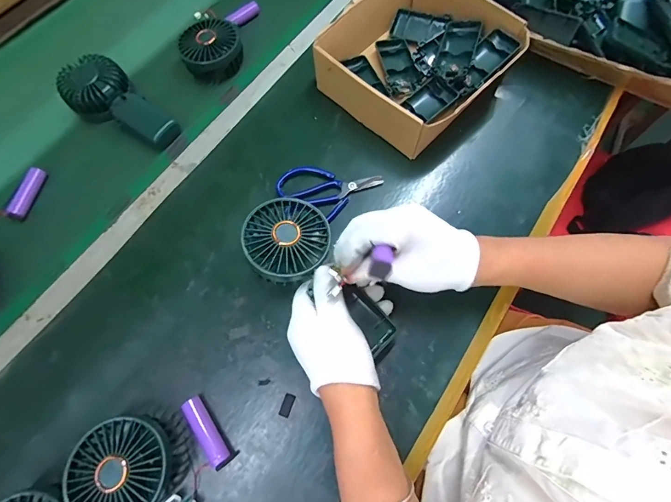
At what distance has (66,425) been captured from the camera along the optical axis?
1.225 feet

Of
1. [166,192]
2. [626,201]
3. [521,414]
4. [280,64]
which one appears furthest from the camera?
[626,201]

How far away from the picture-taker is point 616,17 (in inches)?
18.29

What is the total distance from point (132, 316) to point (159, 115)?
0.899 feet

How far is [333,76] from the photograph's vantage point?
439 millimetres

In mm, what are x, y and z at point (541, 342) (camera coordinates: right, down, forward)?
(268, 119, 473)

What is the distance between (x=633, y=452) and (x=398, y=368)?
203 mm

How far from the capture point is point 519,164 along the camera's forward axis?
45.9 centimetres

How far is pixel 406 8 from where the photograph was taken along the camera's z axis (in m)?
0.52

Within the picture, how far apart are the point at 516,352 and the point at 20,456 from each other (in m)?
0.56

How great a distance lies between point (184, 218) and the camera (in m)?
0.44

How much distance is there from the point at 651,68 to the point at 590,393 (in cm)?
44.5

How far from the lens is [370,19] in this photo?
48.2 centimetres

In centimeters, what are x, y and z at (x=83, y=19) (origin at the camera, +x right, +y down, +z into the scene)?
(-48.4, -44.6, 69.0)

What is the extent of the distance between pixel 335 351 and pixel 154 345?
0.692 ft

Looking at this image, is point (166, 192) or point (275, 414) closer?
point (275, 414)

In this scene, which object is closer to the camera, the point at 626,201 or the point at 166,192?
the point at 166,192

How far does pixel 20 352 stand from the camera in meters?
0.39

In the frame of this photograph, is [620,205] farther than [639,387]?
Yes

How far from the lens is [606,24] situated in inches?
18.61

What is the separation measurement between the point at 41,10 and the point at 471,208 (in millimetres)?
792

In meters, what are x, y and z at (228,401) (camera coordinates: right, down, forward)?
(-0.110, 0.154, 0.378)

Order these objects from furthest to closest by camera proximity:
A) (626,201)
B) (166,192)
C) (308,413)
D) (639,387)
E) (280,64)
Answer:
(626,201) > (280,64) > (166,192) > (308,413) > (639,387)
